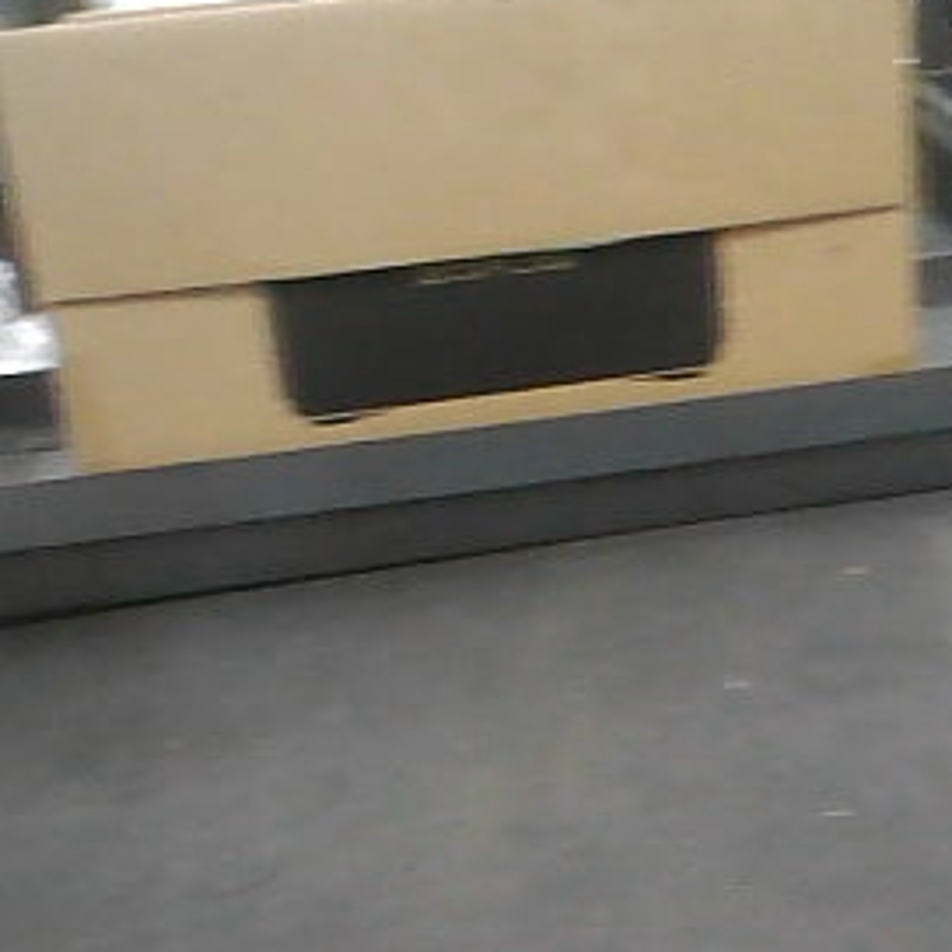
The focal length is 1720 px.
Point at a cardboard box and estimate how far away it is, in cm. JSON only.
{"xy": [554, 190], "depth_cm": 89.2}
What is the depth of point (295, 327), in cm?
89.9
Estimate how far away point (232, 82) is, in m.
0.843
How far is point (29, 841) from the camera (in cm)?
77.6
